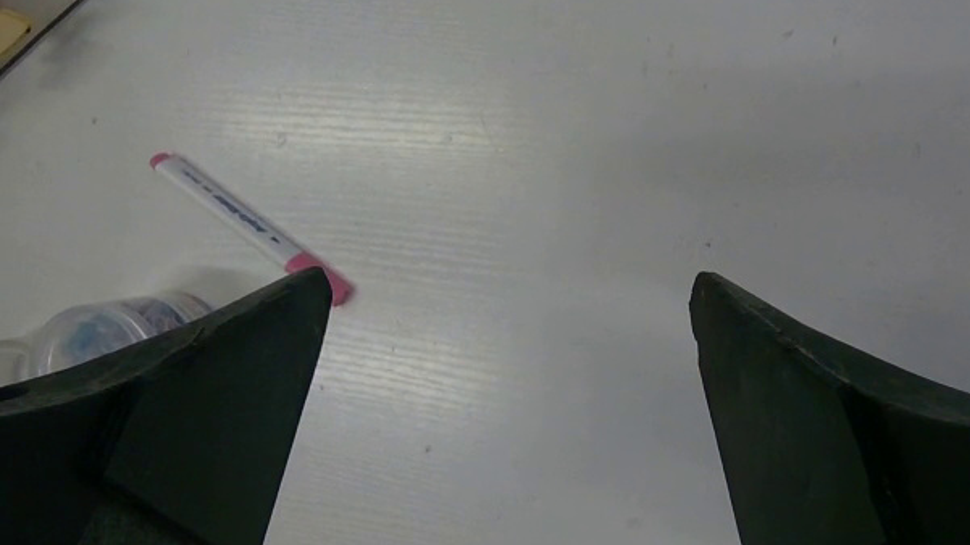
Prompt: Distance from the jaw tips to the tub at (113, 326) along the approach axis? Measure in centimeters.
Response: 5.1 cm

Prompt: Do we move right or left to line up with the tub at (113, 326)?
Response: left

